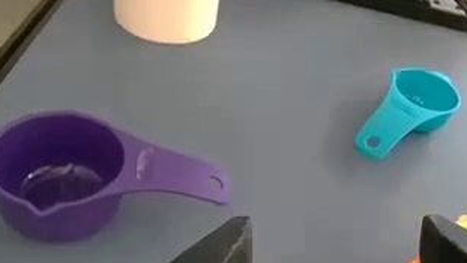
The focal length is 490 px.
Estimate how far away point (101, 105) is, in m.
0.381
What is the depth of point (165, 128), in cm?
37.9
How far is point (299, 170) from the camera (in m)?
0.380
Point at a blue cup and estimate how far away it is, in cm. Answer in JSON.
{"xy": [416, 86], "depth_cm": 47.2}
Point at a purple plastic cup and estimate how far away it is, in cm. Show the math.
Location: (62, 163)
Edges: (86, 115), (111, 218)
Size in the image = sqrt((111 - 86)^2 + (218 - 115)^2) = 106 px
True size ≈ 6.8 cm
Distance from the camera = focal length * true size / size in the image = 490 * 6.8 / 106 = 31.4 cm
